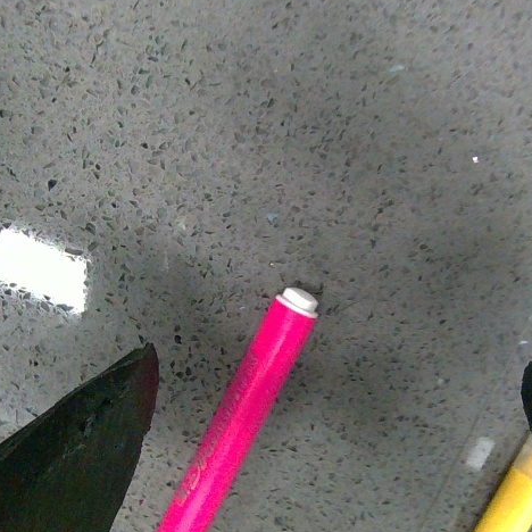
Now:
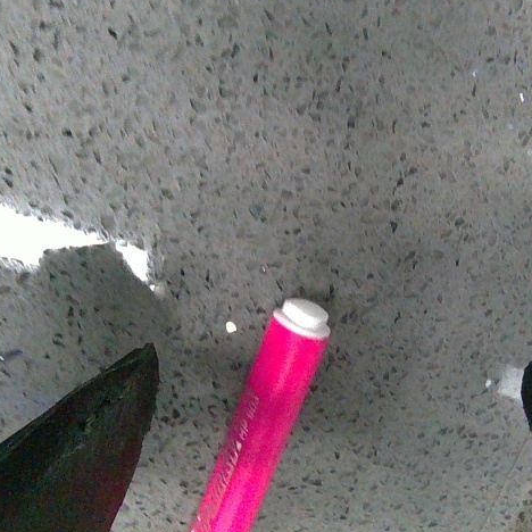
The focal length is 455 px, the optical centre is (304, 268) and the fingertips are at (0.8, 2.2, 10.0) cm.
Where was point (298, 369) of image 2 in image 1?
[289, 340]
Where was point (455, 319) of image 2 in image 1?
[415, 324]
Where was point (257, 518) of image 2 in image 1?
[240, 473]
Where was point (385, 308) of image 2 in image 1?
[361, 307]
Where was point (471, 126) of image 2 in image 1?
[436, 176]
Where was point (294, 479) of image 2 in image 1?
[275, 442]
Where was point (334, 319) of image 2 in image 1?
[321, 310]
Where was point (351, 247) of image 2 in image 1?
[339, 255]
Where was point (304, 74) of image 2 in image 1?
[317, 124]
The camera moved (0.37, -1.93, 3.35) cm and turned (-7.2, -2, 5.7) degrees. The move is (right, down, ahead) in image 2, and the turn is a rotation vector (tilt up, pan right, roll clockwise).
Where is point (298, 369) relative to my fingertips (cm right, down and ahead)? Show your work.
Match in image 1: (289, 340)
Lens distortion: small
Corrected for the turn = (289, 340) rotated by (7.2, 2, -5.7) degrees = (309, 283)
Shift in y = 283 - 369 = -86 px
Pixels from centre = 283 - 268 = 15 px
Depth = (focal length * move down - pixels from centre * move ahead) / shift = (455 * (-1.93) - 15 * 3.35) / (-86) = (-878.15 - 50.25) / (-86) = -928.4 / (-86) = 10.8 cm
Right of the camera = (x - centre x) * depth / focal length = (298 - 304) * 10.8 / 455 = -0.1 cm
Down from the camera = (y - centre y) * depth / focal length = (369 - 268) * 10.8 / 455 = 2.4 cm
From the fingertips = (right, down, depth) - fingertips = (-0.1, 2.4, 10.8) - (0.8, 2.2, 10.0) = (-0.9, 0.2, 0.8) cm
Between the fingers? maybe
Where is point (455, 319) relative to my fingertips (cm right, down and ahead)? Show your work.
Match in image 1: (415, 324)
Lens distortion: small
Corrected for the turn = (415, 324) rotated by (7.2, 2, -5.7) degrees = (433, 255)
Shift in y = 255 - 319 = -64 px
Pixels from centre = 255 - 268 = -13 px
Depth = (focal length * move down - pixels from centre * move ahead) / shift = (455 * (-1.93) - (-13) * 3.35) / (-64) = (-878.15 - (-43.55)) / (-64) = -834.6 / (-64) = 13.0 cm
Right of the camera = (x - centre x) * depth / focal length = (455 - 304) * 13.0 / 455 = 4.3 cm
Down from the camera = (y - centre y) * depth / focal length = (319 - 268) * 13.0 / 455 = 1.5 cm
From the fingertips = (right, down, depth) - fingertips = (4.3, 1.5, 13.0) - (0.8, 2.2, 10.0) = (3.5, -0.7, 3.0) cm
Between the fingers? no
